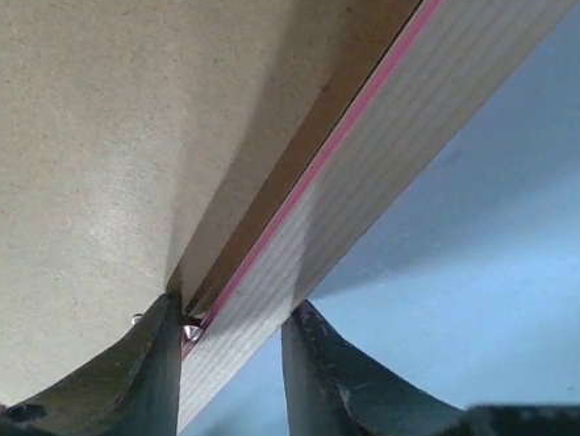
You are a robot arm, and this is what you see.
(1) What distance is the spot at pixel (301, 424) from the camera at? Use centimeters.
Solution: 11 cm.
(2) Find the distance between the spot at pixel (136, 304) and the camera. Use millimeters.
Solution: 166 mm.
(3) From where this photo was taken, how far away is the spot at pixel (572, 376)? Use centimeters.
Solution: 16 cm.
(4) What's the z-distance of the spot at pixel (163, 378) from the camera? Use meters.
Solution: 0.10 m.
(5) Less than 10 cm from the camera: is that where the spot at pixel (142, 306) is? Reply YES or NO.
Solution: NO.
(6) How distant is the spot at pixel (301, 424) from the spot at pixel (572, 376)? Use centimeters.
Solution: 9 cm.
